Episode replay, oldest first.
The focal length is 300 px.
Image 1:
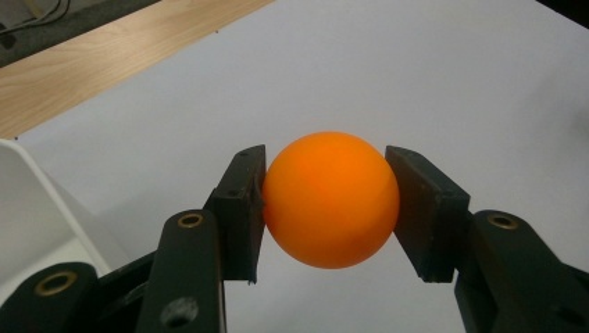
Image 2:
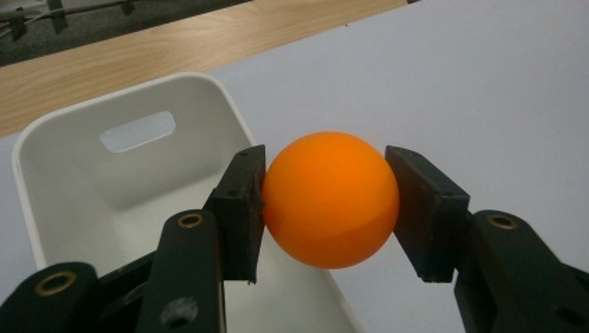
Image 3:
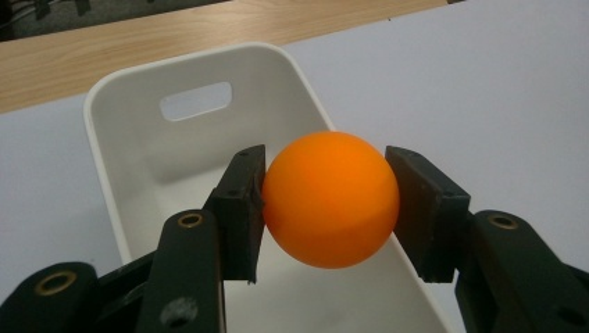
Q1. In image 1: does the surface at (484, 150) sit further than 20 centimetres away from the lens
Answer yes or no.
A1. yes

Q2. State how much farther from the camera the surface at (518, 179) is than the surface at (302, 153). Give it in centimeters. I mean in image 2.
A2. 17.9 centimetres behind.

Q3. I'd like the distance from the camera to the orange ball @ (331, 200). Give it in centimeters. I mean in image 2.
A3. Roughly 8.3 centimetres from the viewpoint.

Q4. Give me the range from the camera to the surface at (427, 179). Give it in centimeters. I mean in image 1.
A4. Roughly 8.1 centimetres from the viewpoint.

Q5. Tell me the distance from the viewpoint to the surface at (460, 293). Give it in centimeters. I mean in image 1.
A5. The camera is 7.5 centimetres from the surface at (460, 293).

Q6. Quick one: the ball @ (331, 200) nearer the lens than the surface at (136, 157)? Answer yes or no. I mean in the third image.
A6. yes

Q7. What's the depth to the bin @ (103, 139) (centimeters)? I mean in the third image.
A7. Looks like 12.9 centimetres.

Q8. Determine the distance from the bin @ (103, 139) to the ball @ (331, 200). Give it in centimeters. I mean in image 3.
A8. About 10.5 centimetres, straight-line.

